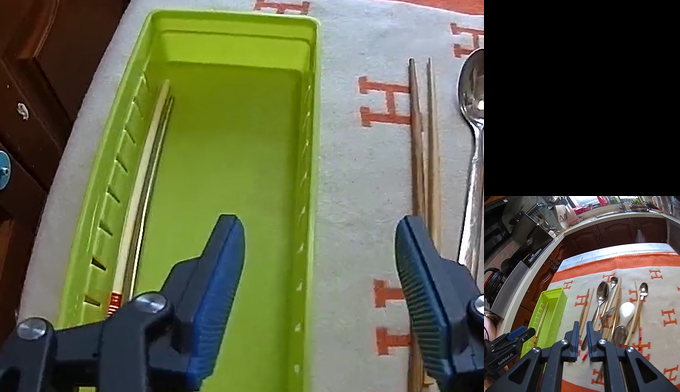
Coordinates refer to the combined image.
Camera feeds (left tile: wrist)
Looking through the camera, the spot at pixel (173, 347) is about 0.078 meters away.
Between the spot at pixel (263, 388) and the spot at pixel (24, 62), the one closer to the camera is the spot at pixel (263, 388).
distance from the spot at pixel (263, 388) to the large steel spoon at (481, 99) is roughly 0.243 meters
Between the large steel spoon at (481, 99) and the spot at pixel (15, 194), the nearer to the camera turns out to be the large steel spoon at (481, 99).
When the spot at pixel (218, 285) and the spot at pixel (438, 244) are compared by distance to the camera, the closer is the spot at pixel (218, 285).
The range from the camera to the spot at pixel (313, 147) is 0.208 meters.
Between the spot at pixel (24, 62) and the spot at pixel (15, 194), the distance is 0.133 meters.
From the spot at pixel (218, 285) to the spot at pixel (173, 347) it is 0.021 meters.
